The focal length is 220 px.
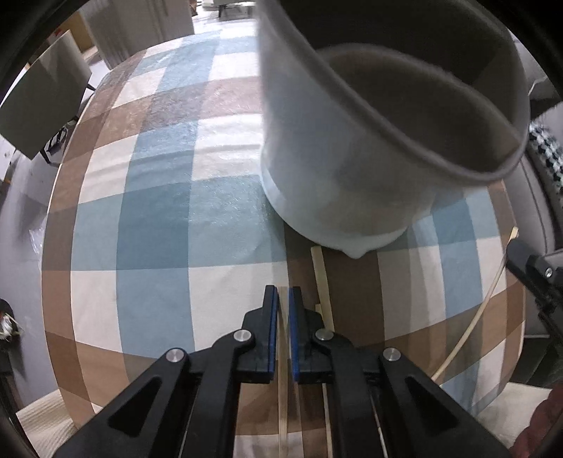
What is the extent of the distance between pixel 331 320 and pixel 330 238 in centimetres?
6.0

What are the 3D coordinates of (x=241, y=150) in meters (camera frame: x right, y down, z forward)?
(-0.033, -0.074, 0.167)

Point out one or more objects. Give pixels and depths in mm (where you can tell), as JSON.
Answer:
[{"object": "curved pale stick", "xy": [472, 328]}, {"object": "checked cloth", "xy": [158, 211], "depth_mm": 150}, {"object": "thin chopstick", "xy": [282, 398], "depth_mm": 126}]

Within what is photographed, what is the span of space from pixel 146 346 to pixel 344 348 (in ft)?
0.471

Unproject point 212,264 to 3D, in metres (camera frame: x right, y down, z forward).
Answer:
(-0.048, 0.017, 0.145)

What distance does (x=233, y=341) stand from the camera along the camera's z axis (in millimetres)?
72

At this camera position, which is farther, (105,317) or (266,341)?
(105,317)

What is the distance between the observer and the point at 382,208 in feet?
0.261

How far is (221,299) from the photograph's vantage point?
5.52 inches

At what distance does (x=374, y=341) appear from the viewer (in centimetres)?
14.1

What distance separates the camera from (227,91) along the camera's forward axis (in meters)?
0.185

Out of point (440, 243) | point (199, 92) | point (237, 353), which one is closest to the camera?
point (237, 353)

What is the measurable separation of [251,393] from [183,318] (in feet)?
0.239

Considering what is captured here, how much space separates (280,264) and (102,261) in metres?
0.152

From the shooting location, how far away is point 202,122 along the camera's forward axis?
0.173m

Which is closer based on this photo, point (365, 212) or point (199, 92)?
point (365, 212)

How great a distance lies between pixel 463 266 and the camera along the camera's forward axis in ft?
0.515

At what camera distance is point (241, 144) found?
0.554ft
